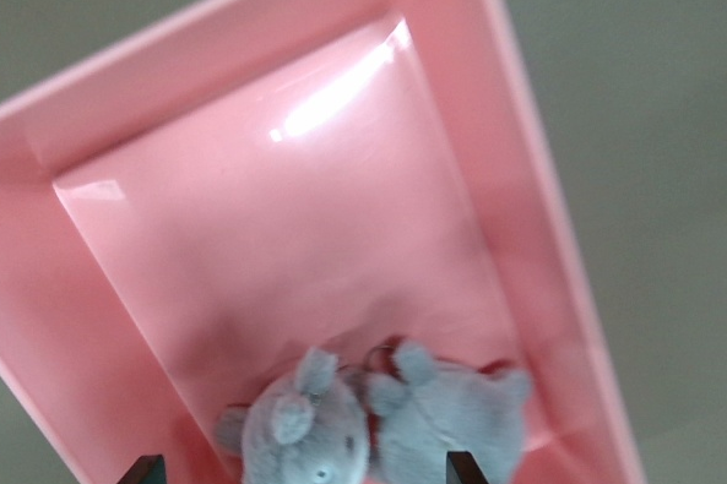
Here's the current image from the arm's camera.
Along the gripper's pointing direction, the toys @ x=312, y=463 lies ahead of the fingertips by 72mm.
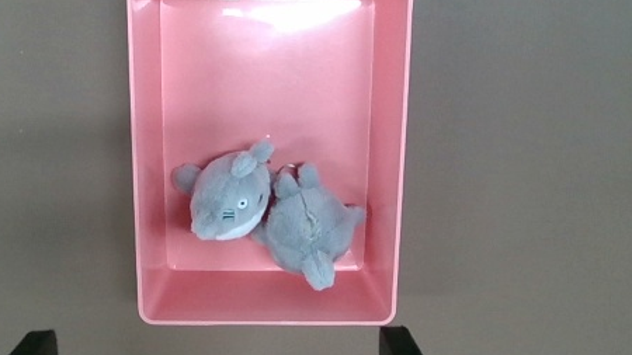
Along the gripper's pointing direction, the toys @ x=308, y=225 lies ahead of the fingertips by 355mm.
